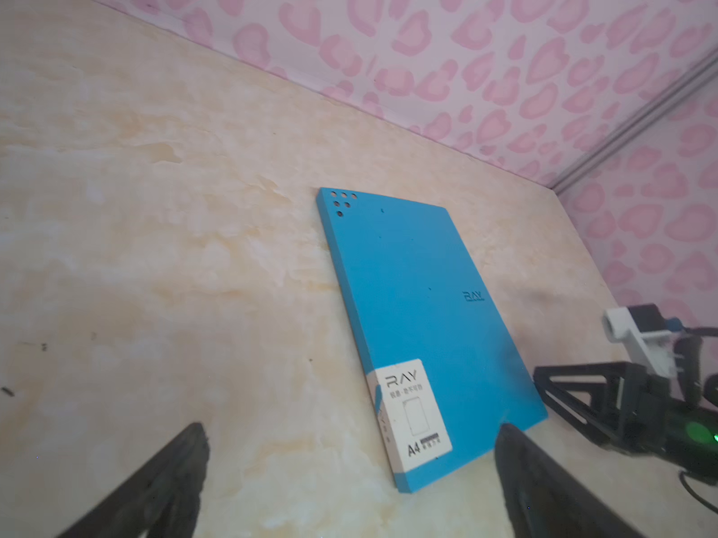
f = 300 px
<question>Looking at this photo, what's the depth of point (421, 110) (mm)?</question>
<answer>It's 603 mm away.</answer>
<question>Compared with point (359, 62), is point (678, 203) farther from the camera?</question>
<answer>yep</answer>
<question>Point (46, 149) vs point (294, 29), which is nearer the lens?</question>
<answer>That would be point (46, 149).</answer>
